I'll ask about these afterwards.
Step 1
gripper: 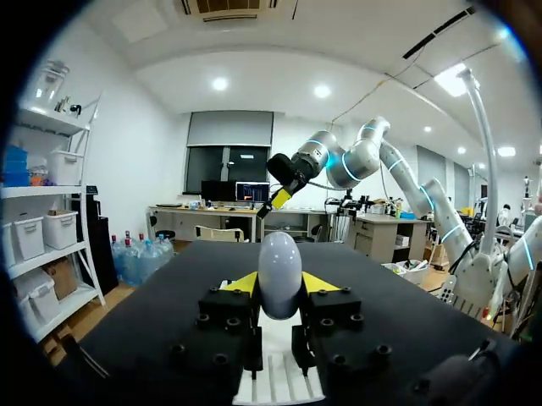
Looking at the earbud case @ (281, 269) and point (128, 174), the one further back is point (128, 174).
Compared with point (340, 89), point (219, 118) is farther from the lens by 0.85 meters.
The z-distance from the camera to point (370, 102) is 2.06 meters.
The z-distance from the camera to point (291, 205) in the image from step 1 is 2.76 meters.
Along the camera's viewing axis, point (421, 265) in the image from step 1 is 1.31 meters out.
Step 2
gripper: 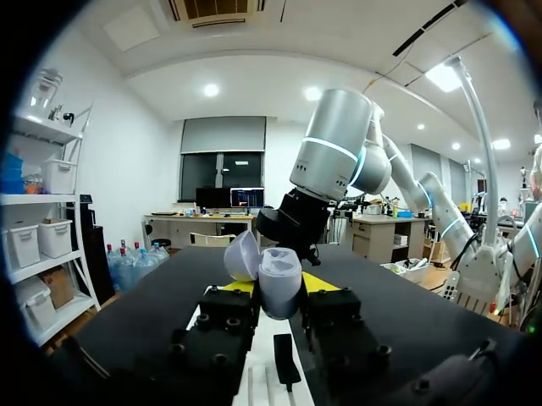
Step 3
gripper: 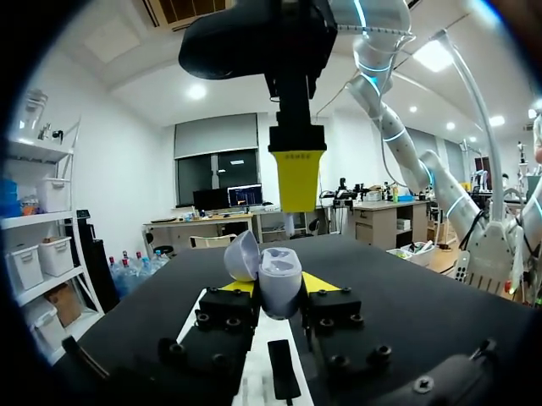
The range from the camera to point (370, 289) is 0.28 meters.
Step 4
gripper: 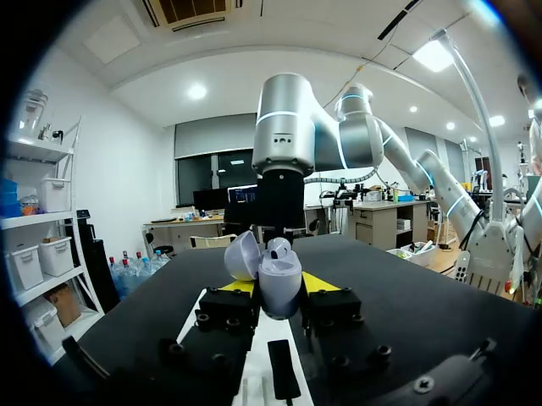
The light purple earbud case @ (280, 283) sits 0.09 meters from the camera.
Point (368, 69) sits 1.52 meters from the camera.
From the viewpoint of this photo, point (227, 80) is 1.77 meters away.
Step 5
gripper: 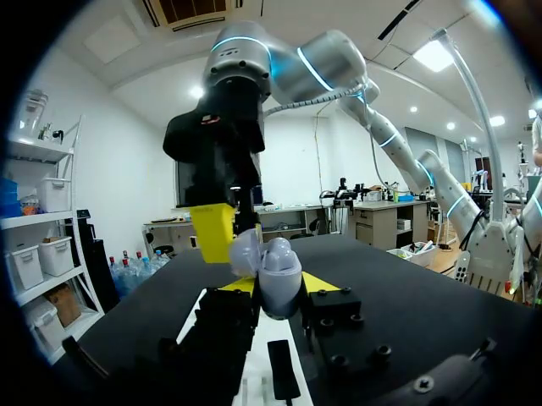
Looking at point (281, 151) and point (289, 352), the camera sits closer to point (289, 352).
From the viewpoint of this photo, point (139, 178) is 2.04 meters away.
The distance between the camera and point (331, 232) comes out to 2.50 meters.
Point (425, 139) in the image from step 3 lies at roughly 3.04 meters from the camera.
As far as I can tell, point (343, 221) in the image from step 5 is 2.34 meters from the camera.
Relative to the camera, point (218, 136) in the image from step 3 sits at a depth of 2.78 meters.
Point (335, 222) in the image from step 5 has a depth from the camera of 2.45 meters.
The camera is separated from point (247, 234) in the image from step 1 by 2.54 meters.
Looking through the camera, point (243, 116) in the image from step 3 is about 2.80 meters away.
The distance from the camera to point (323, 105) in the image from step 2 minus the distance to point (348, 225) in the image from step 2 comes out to -1.93 meters.
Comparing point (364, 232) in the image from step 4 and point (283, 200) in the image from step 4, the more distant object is point (364, 232) in the image from step 4.
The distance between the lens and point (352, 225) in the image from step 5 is 2.06 meters.
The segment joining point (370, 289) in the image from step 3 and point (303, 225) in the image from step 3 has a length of 2.31 meters.
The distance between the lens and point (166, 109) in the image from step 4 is 2.06 meters.
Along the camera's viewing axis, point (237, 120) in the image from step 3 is 2.80 meters out.
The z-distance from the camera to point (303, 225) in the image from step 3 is 2.58 meters.
